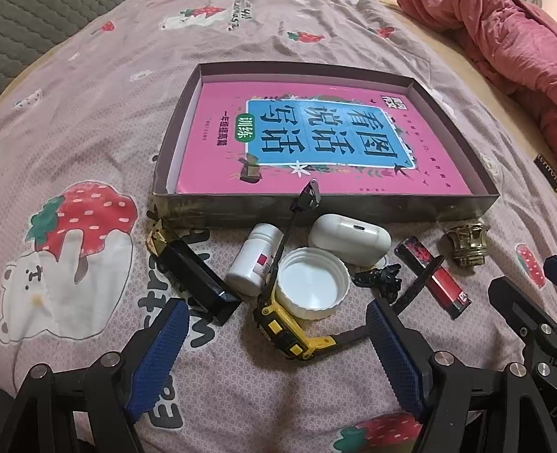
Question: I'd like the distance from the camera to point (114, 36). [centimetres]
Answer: 41.1 cm, roughly.

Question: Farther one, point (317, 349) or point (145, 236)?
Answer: The farther one is point (145, 236).

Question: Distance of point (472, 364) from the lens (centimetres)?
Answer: 16.1 cm, roughly.

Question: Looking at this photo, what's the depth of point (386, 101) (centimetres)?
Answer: I'd say 32.8 cm.

